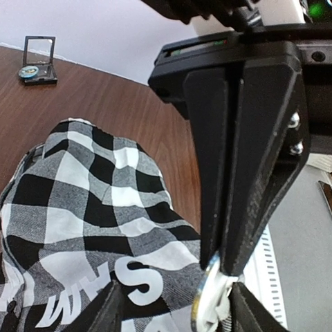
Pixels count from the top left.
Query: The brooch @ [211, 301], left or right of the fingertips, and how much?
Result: Approximately 0.5 inches right.
